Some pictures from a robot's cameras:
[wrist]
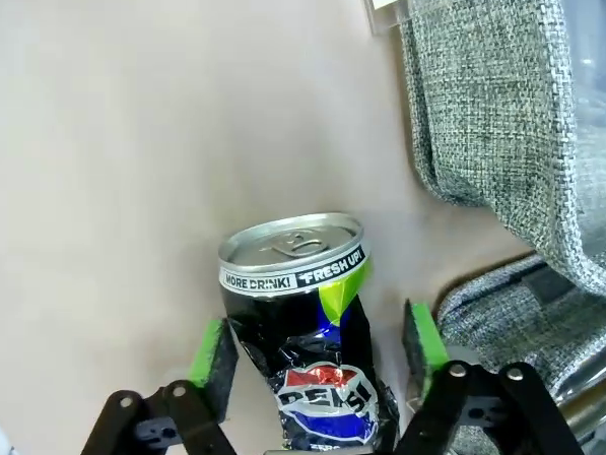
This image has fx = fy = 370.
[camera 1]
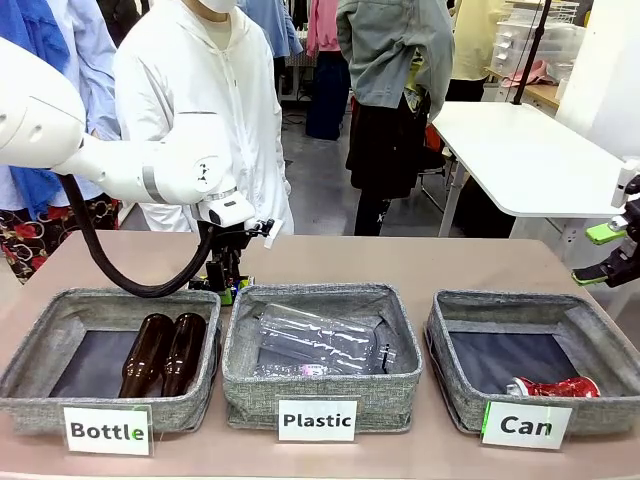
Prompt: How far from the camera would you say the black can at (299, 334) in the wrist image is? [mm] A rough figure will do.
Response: 117 mm.

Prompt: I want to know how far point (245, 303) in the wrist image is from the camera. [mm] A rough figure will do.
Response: 116 mm.

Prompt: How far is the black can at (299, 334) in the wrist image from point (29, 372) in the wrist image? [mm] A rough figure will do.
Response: 175 mm.

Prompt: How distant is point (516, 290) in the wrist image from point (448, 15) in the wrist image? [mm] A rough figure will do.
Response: 130 mm.

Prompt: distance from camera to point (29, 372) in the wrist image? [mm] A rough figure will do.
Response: 164 mm.

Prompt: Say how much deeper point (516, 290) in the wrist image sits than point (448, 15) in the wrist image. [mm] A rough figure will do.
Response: 57 mm.

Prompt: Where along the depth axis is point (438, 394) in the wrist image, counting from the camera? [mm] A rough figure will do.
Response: 88 mm.

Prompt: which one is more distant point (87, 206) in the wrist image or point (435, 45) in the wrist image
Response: Point (87, 206) in the wrist image.

